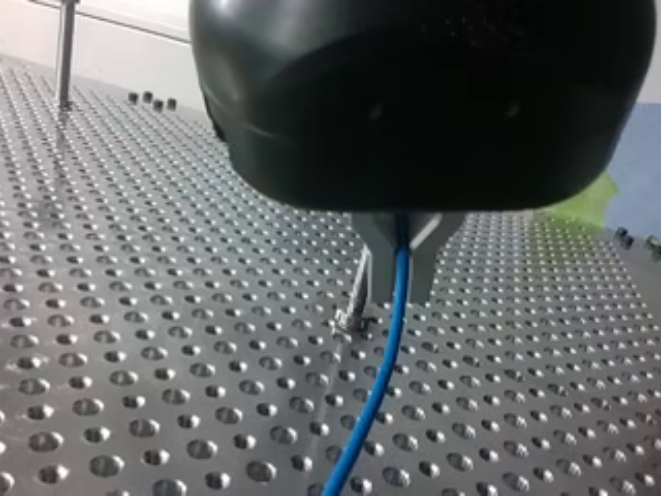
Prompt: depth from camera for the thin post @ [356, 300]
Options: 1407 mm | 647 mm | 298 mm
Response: 298 mm

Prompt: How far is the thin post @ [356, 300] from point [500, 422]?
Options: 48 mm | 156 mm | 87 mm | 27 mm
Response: 87 mm

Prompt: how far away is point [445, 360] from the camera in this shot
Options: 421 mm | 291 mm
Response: 291 mm

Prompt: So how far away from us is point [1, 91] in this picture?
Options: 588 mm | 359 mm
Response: 588 mm

